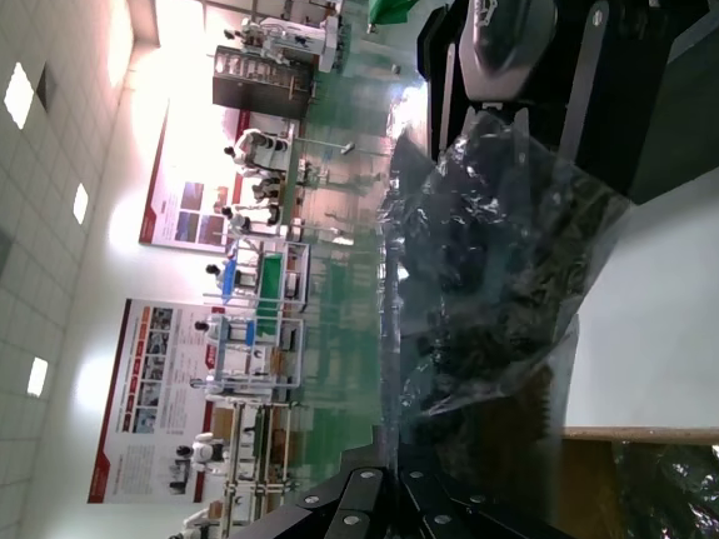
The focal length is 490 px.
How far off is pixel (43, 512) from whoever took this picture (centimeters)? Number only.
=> 578.3
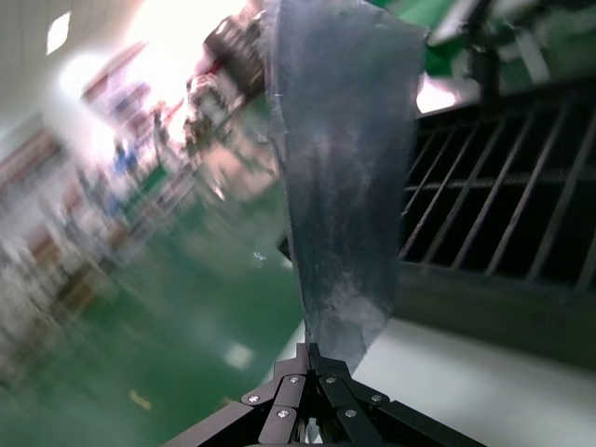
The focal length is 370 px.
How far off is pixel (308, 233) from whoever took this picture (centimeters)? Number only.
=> 16.1
